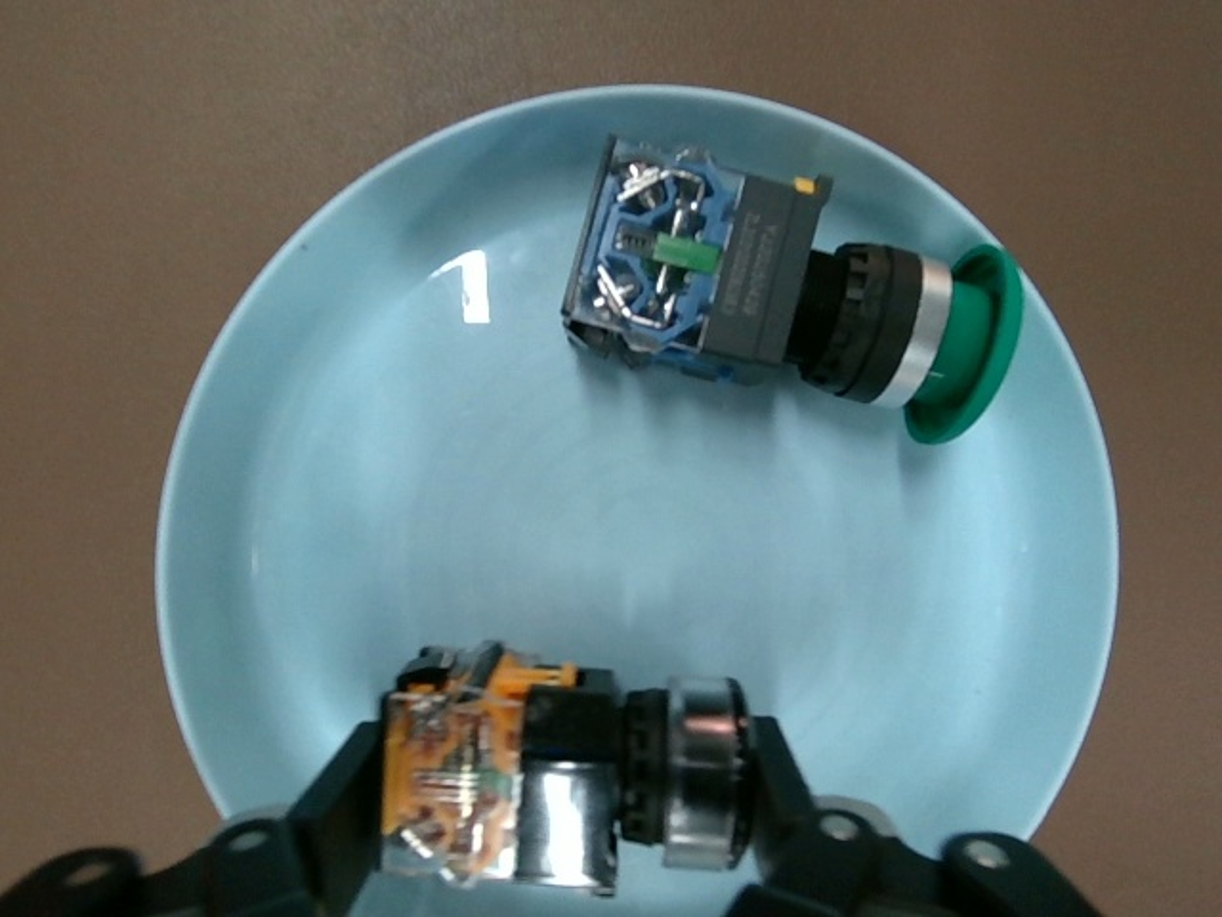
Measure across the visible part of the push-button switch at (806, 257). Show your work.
True size ≈ 3.5 cm
Edges: (777, 368), (828, 176)
Size in the image = √((828 − 777)² + (368 − 176)²) = 199 px
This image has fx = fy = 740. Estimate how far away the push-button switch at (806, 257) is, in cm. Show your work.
Distance from the camera = focal length × true size / size in the image = 740 × 3.5 / 199 = 13.0 cm
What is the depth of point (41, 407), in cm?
14.9
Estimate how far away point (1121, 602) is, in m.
0.167
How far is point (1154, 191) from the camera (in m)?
0.163
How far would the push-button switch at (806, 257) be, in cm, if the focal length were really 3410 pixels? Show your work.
Distance from the camera = focal length × true size / size in the image = 3410 × 3.5 / 199 = 60.0 cm
